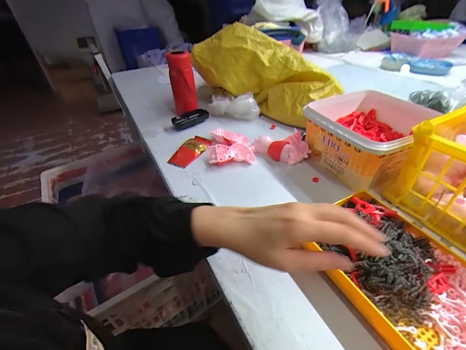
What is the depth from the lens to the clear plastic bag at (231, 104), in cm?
71.9
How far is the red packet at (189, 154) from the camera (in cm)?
57.7
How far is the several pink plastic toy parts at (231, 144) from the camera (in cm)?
58.3
